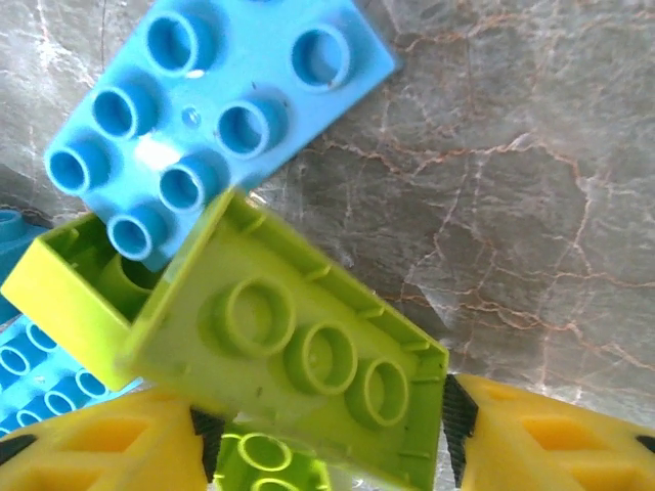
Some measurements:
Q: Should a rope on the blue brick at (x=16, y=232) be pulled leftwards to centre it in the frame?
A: no
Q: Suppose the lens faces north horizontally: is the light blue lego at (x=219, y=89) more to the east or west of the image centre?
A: west
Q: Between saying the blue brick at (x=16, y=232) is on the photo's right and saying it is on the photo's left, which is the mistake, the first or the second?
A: the first
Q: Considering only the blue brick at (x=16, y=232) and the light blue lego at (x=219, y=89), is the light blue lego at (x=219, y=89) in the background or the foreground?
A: the foreground
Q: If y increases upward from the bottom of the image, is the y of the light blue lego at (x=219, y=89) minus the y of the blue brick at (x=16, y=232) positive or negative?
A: positive
